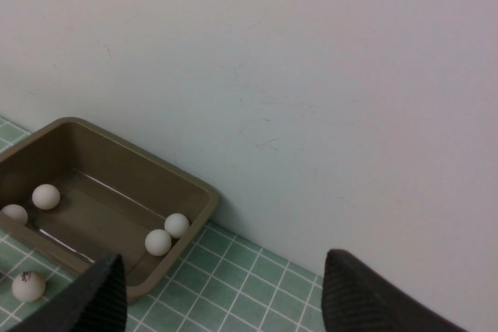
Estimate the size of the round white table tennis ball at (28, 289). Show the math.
True size ≈ 3.8 cm
Opposite edges: (28, 271), (28, 301)
Size in the image = 301 - 271 = 30 px
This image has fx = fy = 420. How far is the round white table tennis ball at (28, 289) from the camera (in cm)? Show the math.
Depth = focal length × true size / size in the image = 420 × 3.8 / 30 = 53.2 cm
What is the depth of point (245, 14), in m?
0.476
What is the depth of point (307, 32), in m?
0.458
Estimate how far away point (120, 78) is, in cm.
61.7
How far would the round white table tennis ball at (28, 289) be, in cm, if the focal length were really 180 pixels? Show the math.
Depth = focal length × true size / size in the image = 180 × 3.8 / 30 = 22.8 cm
